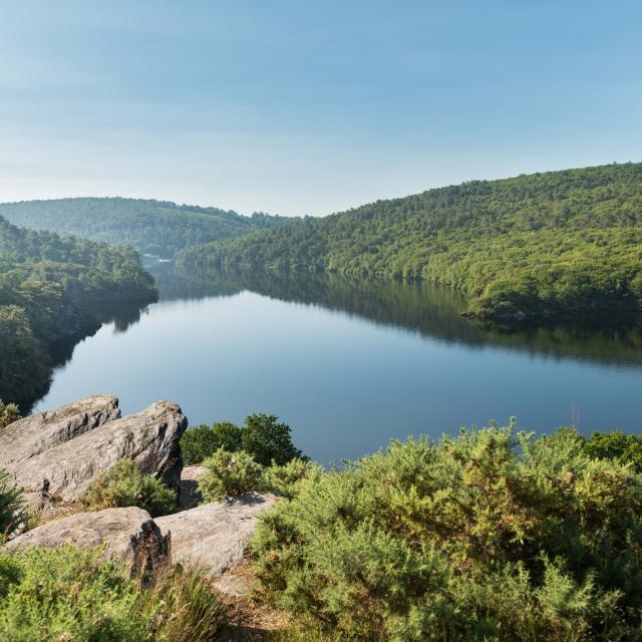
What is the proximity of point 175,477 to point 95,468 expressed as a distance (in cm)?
285

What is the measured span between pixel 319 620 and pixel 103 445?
559 inches

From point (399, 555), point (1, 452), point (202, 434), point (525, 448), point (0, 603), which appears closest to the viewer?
point (0, 603)

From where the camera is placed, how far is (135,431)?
67.6 feet

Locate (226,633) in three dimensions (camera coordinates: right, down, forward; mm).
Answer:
(-1595, 5257, 8719)

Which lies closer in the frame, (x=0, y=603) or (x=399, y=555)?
(x=0, y=603)

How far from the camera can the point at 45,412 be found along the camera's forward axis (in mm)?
23844

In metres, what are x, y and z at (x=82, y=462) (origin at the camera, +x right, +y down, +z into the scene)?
(-8.90, 5.30, 19.36)

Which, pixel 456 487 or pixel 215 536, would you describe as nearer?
pixel 456 487

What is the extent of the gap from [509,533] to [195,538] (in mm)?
8275

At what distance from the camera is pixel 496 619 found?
23.1 ft

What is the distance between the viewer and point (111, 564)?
7074 millimetres

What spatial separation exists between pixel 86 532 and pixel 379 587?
598 cm

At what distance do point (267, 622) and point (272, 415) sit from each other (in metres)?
28.5

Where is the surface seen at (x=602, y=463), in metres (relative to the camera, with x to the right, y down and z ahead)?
(4.53, 2.30, 8.34)

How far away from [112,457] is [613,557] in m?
16.9

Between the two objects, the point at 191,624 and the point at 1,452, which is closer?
the point at 191,624

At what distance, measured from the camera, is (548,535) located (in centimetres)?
774

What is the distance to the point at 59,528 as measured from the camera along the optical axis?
10.8 m

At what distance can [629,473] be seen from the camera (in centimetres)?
823

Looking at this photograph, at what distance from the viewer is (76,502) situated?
56.2ft

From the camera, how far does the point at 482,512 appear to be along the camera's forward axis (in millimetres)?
7547

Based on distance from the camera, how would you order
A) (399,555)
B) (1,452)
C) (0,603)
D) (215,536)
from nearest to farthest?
1. (0,603)
2. (399,555)
3. (215,536)
4. (1,452)
